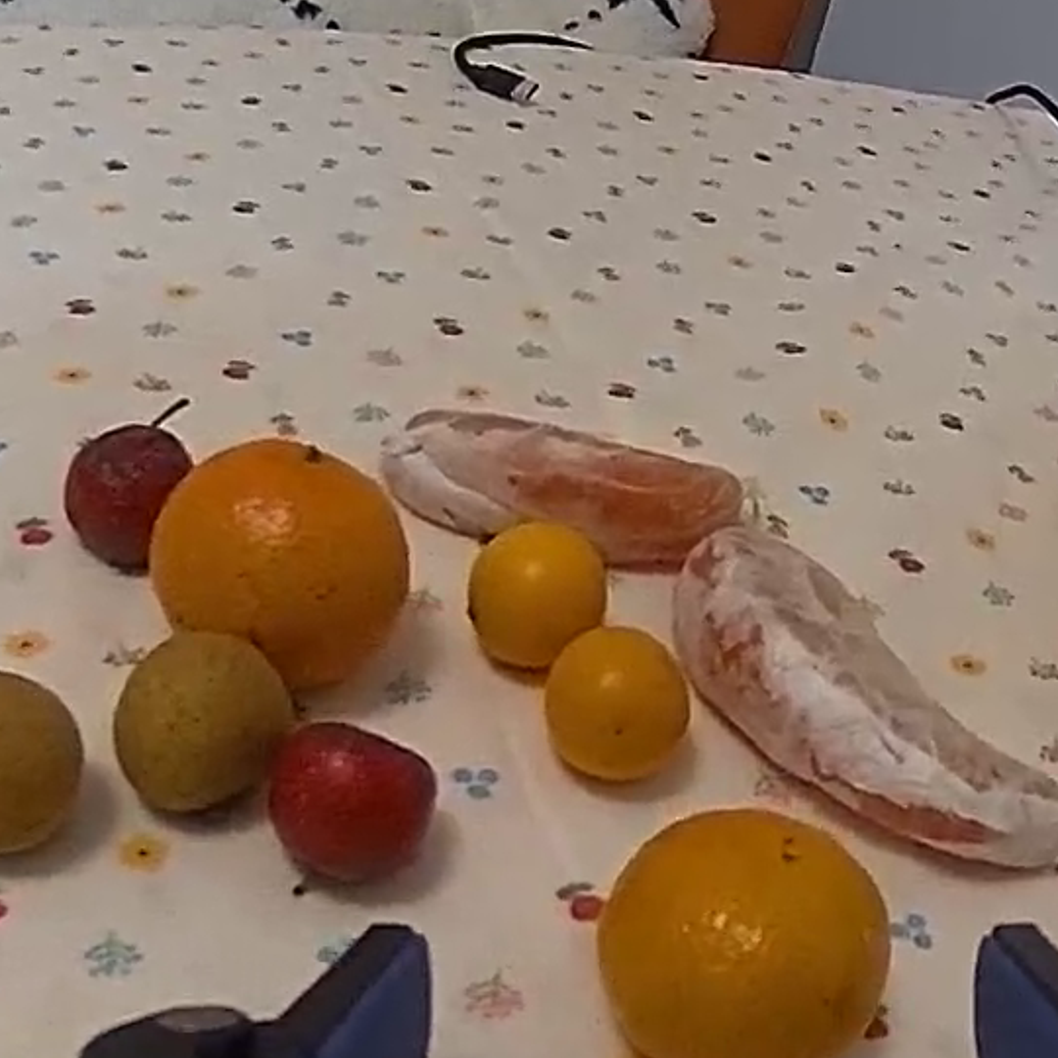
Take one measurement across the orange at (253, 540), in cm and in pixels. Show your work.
True size ≈ 4.1 cm
Edges: (170, 497), (396, 615)
Size in the image = √((396 − 170)² + (615 − 497)²) = 255 px
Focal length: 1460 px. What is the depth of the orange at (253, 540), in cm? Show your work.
Depth = focal length × true size / size in the image = 1460 × 4.1 / 255 = 23.5 cm
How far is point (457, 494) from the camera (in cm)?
27.2
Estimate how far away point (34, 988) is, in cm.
17.6
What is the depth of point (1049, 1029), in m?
0.125
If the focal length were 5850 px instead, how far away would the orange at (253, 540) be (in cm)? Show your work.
Depth = focal length × true size / size in the image = 5850 × 4.1 / 255 = 94.1 cm
